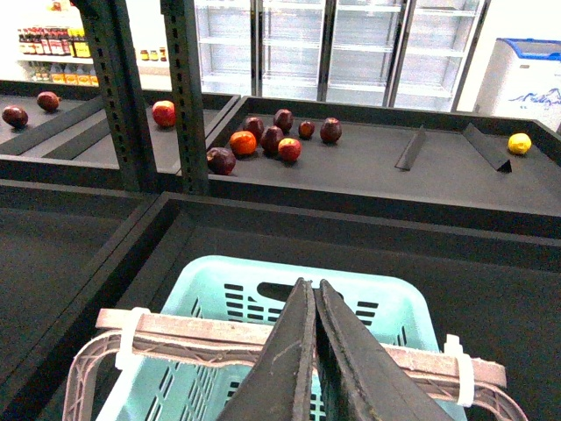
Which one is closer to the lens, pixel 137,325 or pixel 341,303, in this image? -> Pixel 341,303.
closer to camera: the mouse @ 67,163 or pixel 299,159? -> Not in view.
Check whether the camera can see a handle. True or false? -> True.
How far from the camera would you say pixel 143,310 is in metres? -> Approx. 0.227 m.
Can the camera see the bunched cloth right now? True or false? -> False.
